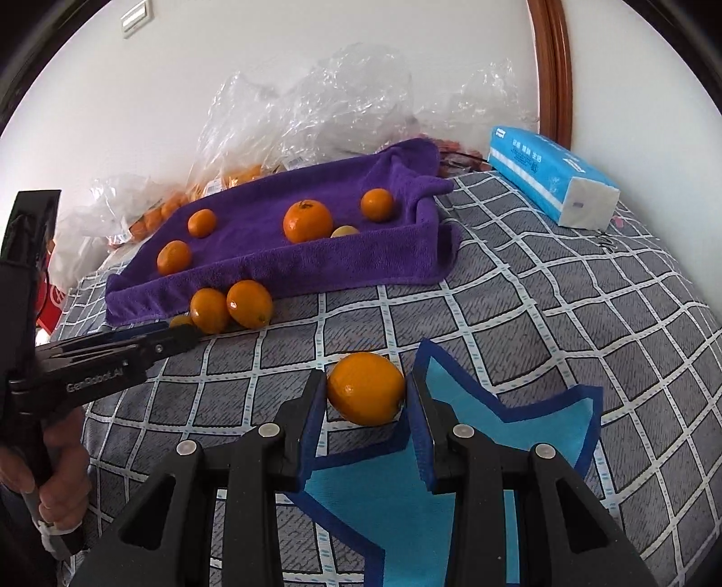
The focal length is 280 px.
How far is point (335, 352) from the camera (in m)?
0.16
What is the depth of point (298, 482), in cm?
6.0
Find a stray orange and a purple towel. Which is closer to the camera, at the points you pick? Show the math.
Stray orange: at (367, 388), depth ~ 10.2 cm
Purple towel: at (407, 249), depth ~ 17.7 cm
Compare the depths: 10.2 < 17.7
Closer: stray orange
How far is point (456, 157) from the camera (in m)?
0.33
